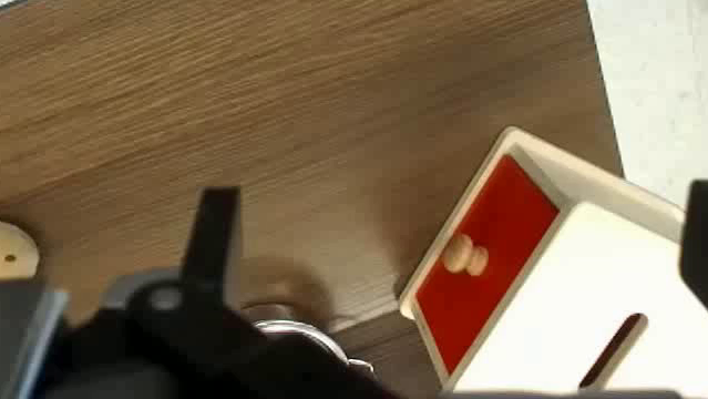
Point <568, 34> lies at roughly 0.492 m from the camera.
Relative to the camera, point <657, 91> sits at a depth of 1.217 m.
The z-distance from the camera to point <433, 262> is 0.547 m.
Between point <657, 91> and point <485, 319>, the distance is 0.880 m.
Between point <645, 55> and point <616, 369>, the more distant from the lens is point <645, 55>.
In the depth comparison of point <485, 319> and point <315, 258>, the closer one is point <485, 319>.
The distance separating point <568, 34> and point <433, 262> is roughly 0.171 m.
